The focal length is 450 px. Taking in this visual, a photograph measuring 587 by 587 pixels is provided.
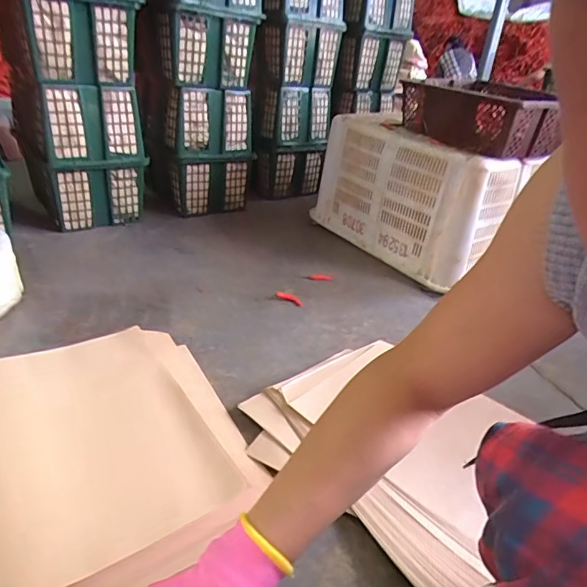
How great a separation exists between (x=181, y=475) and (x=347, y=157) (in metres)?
1.238

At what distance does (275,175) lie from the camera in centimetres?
200.6

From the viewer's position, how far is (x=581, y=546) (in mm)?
216

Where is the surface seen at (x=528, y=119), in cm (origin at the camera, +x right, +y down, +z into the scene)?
(61.0, -45.1, 116.5)

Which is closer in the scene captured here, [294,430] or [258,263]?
[294,430]

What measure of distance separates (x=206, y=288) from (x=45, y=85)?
0.733 meters

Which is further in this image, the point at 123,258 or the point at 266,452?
the point at 123,258

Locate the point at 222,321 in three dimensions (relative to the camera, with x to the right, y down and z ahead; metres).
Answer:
(-0.172, 0.068, 1.083)

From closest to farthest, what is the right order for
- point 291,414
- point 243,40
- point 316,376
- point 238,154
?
point 291,414
point 316,376
point 243,40
point 238,154

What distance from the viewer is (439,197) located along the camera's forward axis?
4.262ft

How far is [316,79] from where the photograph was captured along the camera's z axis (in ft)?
6.399

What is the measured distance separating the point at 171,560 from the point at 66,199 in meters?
1.201

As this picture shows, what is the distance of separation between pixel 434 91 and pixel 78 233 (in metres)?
1.267

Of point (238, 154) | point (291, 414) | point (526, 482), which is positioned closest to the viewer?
point (526, 482)

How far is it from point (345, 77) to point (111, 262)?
4.464 feet

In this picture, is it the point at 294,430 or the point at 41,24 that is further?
the point at 41,24

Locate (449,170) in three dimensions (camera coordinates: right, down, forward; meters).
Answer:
(0.440, -0.347, 1.266)

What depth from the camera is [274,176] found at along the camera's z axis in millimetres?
2009

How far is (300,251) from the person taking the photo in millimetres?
1517

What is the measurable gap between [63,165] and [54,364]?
2.538 feet

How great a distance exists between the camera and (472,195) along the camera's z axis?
123.0 centimetres

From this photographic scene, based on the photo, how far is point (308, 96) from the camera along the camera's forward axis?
197.2 centimetres

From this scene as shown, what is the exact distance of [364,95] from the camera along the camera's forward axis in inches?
82.50
